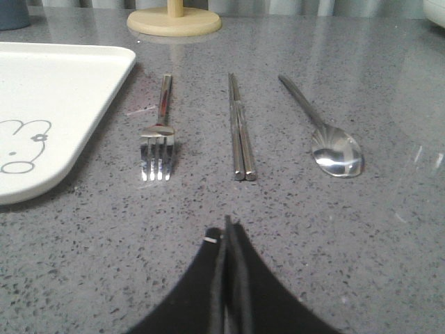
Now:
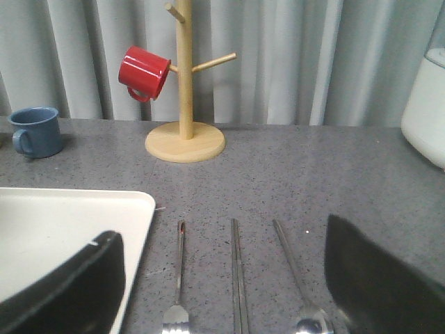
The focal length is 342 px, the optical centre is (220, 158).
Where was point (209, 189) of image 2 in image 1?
[202, 55]
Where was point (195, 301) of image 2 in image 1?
[184, 132]
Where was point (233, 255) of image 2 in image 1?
[232, 97]
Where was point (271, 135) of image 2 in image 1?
[274, 21]
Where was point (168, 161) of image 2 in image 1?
[154, 35]
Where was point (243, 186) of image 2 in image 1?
[242, 53]
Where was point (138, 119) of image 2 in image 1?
[120, 7]
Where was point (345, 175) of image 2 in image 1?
[361, 47]
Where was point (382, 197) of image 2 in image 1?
[406, 62]
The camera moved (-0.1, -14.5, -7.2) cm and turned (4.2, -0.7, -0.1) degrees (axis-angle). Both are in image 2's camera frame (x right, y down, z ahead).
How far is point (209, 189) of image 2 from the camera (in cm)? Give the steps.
In image 1: (202, 55)
Lens distortion: small
Without the rotation = (202, 55) rotated by (-4.2, 0.7, 0.1) degrees = (207, 82)
Parallax in y = 82 − 189 = -107 px
Pixels from centre = 82 − 158 = -76 px
Depth = (focal length × move down − pixels from centre × move ahead) / parallax = (342 × (-14.5) − (-76) × (-7.2)) / (-107) = (-4959 − 547.2) / (-107) = -5506.2 / (-107) = 51.5 cm
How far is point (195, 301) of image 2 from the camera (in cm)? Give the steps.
In image 1: (184, 132)
Lens distortion: small
Without the rotation = (184, 132) rotated by (-4.2, 0.7, 0.1) degrees = (188, 157)
Parallax in y = 157 − 301 = -144 px
Pixels from centre = 157 − 158 = -1 px
Depth = (focal length × move down − pixels from centre × move ahead) / parallax = (342 × (-14.5) − (-1) × (-7.2)) / (-144) = (-4959 − 7.2) / (-144) = -4966.2 / (-144) = 34.5 cm
